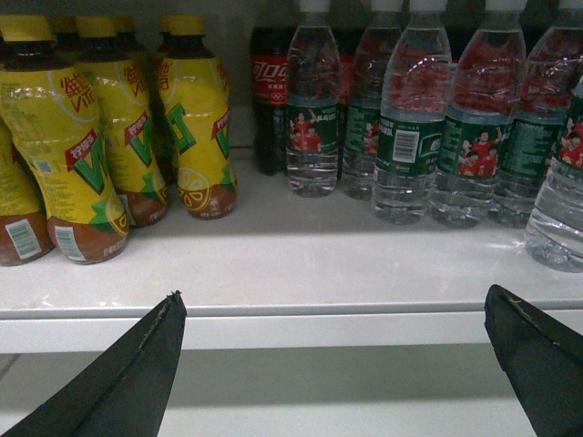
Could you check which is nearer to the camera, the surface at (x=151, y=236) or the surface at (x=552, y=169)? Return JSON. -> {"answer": "surface at (x=552, y=169)"}
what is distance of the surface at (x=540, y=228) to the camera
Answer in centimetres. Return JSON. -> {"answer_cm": 33.5}
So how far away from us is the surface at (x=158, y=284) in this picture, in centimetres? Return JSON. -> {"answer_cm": 32.1}
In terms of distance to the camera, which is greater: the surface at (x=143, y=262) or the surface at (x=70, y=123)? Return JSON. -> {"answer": "surface at (x=143, y=262)"}
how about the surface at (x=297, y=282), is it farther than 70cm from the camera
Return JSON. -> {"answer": false}
